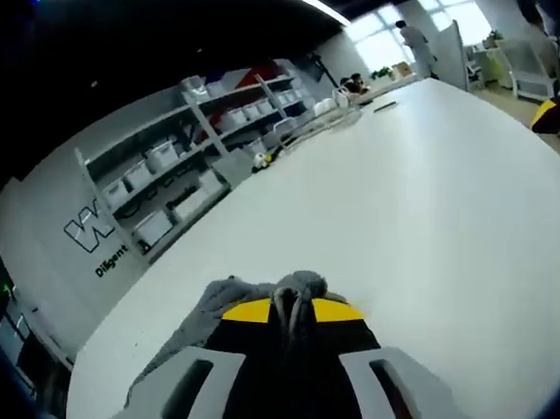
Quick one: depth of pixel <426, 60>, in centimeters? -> From the viewpoint of this photo, pixel <426, 60> is 315 centimeters away.
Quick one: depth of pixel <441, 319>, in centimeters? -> From the viewpoint of this photo, pixel <441, 319> is 9 centimeters away.
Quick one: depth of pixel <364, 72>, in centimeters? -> From the viewpoint of this photo, pixel <364, 72> is 439 centimeters away.
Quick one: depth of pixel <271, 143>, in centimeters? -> From the viewpoint of this photo, pixel <271, 143> is 315 centimeters away.
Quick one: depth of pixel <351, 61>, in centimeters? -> From the viewpoint of this photo, pixel <351, 61> is 435 centimeters away.
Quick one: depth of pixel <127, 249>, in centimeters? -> From the viewpoint of this photo, pixel <127, 249> is 196 centimeters away.
